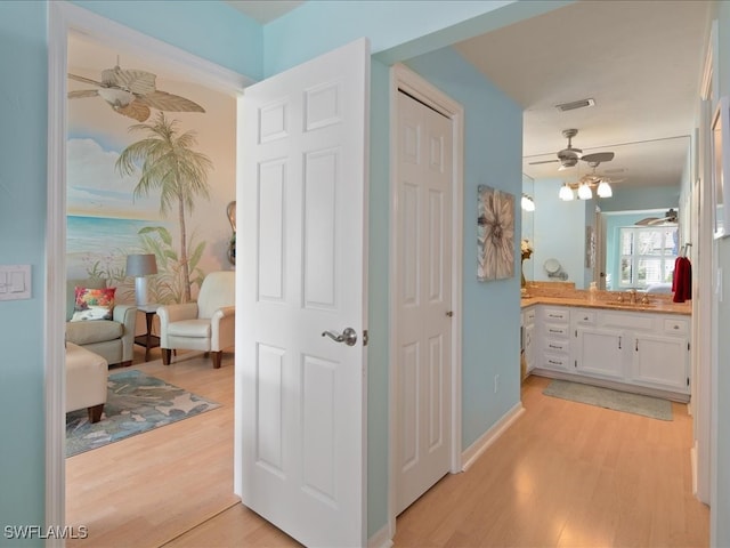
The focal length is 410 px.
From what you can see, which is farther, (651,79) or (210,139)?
(210,139)

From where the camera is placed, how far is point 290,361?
5.93 feet

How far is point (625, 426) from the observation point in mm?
3096

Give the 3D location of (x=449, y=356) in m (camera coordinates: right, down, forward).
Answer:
(0.50, 0.49, 2.44)

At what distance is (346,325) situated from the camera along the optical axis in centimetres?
157

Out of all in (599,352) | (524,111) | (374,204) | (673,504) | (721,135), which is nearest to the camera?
(721,135)

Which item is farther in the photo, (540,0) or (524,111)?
(524,111)

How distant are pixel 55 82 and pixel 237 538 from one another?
76.3 inches

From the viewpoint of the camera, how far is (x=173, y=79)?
14.3 feet

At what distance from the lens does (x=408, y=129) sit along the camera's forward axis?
207cm

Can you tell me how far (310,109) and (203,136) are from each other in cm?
465

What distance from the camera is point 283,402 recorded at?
1.85 m

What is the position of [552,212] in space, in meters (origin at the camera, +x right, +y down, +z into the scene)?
(2.04, -0.66, 4.48)

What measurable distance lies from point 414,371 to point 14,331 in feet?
5.36

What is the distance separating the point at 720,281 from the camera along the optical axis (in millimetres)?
1468

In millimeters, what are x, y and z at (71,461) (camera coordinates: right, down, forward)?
(-1798, 1149, 2525)

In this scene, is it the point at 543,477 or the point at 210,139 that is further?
the point at 210,139

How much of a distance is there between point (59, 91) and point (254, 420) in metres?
1.53

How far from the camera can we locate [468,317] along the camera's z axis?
2.59 metres

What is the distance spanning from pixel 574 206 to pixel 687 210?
0.99m

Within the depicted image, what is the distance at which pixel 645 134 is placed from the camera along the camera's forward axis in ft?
11.8

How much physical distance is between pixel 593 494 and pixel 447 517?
33.1 inches

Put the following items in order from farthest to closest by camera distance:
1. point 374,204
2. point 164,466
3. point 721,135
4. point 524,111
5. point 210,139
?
point 210,139 > point 524,111 > point 164,466 > point 374,204 > point 721,135
